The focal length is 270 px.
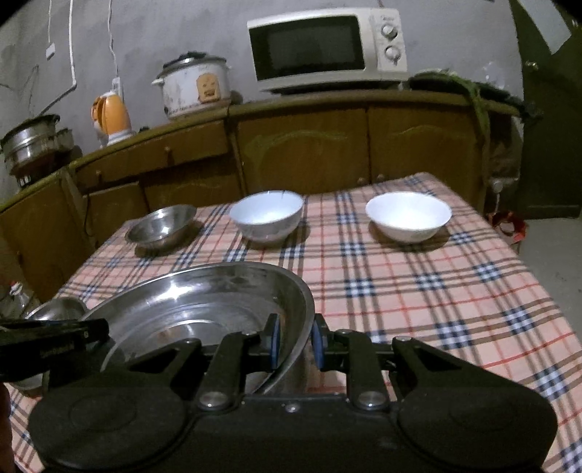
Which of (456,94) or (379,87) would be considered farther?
(379,87)

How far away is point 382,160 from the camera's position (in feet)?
2.27

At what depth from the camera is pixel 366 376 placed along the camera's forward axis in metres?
0.07

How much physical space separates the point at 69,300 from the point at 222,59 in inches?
36.74

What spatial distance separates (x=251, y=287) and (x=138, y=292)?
10.8 centimetres

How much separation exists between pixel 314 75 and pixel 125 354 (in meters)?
0.79

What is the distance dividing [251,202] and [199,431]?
47.4cm

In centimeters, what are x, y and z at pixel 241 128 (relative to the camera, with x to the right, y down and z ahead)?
(-14.1, -35.6, 69.5)

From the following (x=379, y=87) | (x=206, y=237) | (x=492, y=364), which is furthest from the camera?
(x=379, y=87)

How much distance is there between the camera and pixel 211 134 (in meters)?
0.69

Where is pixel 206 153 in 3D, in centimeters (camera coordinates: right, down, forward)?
(-25.1, -29.8, 72.6)

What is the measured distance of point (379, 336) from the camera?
27.5 centimetres

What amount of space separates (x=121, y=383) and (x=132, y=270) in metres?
0.49

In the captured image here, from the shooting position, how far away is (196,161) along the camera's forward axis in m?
0.76

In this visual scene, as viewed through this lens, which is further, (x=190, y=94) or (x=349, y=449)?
(x=190, y=94)

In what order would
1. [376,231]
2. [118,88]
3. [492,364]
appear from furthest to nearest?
1. [118,88]
2. [376,231]
3. [492,364]

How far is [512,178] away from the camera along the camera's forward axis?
75.3cm

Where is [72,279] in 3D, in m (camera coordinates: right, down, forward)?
(-0.483, 0.052, 0.453)

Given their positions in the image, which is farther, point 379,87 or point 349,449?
point 379,87

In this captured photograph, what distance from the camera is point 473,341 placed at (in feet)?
0.78

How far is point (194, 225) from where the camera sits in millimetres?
592

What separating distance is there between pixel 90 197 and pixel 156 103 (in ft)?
1.93

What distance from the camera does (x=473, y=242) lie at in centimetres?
38.1
